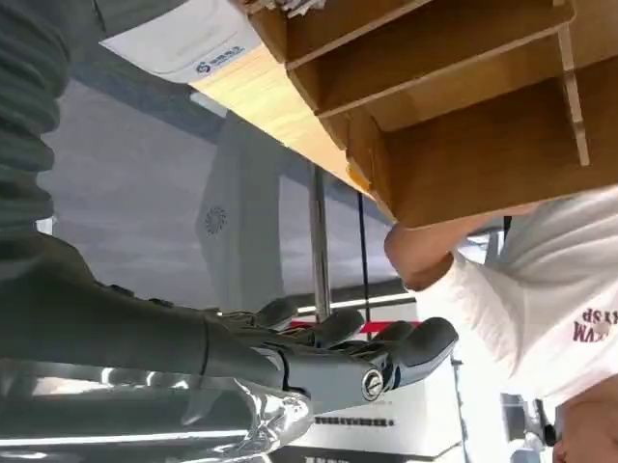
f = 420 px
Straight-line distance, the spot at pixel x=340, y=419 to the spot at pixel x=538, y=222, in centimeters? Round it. Approx. 436 cm
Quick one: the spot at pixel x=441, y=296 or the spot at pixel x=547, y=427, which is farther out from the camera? The spot at pixel x=547, y=427
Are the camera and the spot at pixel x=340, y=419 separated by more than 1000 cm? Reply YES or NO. NO
